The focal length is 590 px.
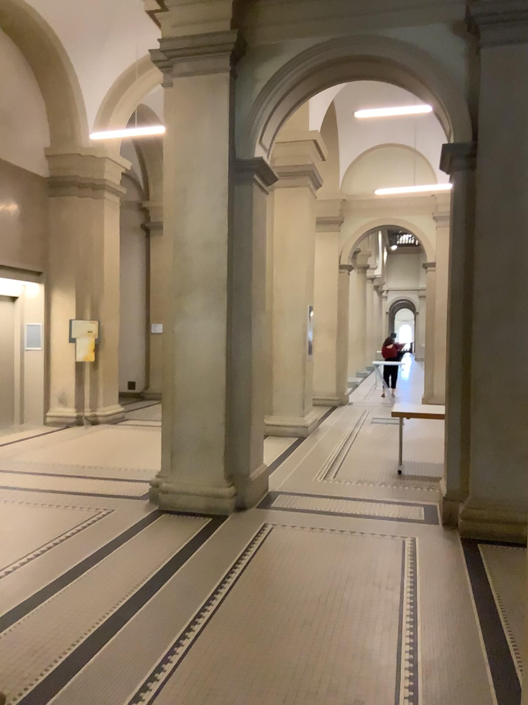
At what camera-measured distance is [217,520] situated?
4.93 m

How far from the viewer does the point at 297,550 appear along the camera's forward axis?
4.33 m

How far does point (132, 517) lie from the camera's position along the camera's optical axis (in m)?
4.95

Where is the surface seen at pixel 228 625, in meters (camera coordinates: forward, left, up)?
(3.23, 0.19, -1.54)

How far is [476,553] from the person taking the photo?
168 inches

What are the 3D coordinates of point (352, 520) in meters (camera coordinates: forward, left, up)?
(4.92, -0.75, -1.47)

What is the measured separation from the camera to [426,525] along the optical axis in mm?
4832

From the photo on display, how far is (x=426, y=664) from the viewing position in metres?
2.89

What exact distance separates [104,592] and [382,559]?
191cm

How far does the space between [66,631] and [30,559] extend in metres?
1.08

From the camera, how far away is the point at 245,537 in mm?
4570

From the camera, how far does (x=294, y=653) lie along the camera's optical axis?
296cm

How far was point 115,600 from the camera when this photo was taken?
351 cm

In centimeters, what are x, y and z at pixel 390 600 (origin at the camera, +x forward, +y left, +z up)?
(355, -77, -154)
